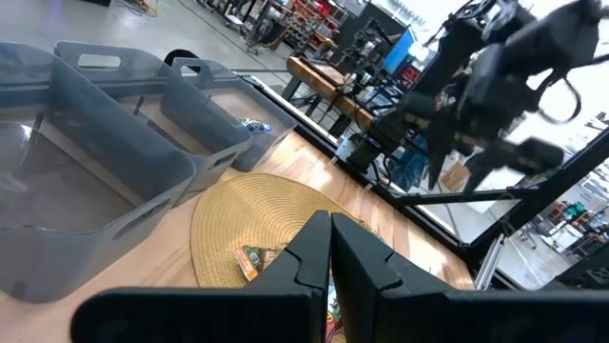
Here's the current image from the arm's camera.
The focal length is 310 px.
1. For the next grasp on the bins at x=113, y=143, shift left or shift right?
Left, I think.
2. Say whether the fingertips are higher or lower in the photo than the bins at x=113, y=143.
The fingertips are lower in the photo.
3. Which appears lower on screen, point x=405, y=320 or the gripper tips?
In the camera image, point x=405, y=320 appears lower than the gripper tips.
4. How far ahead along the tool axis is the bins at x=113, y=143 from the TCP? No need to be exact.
About 0.20 m.
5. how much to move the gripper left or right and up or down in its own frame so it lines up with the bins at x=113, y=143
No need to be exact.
Shift 0.20 m left and 0.02 m down.
